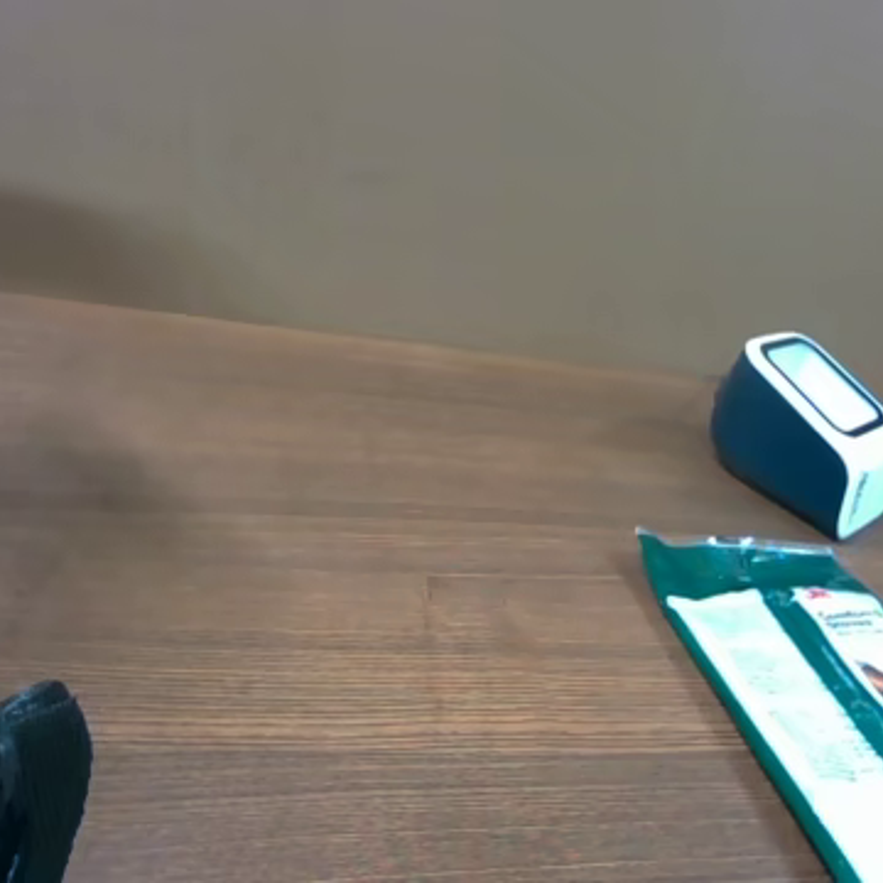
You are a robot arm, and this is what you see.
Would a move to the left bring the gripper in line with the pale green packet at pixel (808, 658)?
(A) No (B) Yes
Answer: (A)
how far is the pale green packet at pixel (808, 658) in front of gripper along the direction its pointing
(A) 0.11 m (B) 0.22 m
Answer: (B)
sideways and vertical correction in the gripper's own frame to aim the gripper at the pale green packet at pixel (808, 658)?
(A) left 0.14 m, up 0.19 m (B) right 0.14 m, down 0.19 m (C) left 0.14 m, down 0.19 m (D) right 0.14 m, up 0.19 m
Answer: (B)
